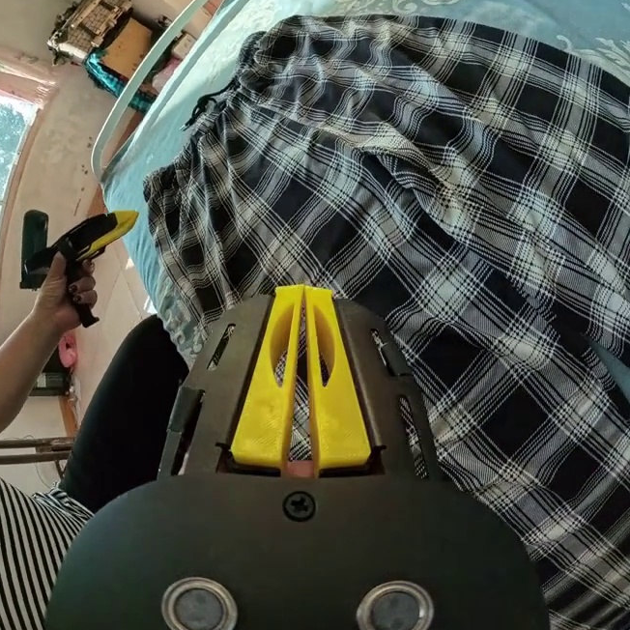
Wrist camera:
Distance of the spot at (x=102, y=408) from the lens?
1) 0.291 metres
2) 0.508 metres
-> 1
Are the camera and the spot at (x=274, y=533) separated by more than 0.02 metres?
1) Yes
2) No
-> 1
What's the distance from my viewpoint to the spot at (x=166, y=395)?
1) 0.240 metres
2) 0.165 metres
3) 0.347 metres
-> 3
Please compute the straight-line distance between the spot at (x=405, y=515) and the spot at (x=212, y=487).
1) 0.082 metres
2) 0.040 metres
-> 2
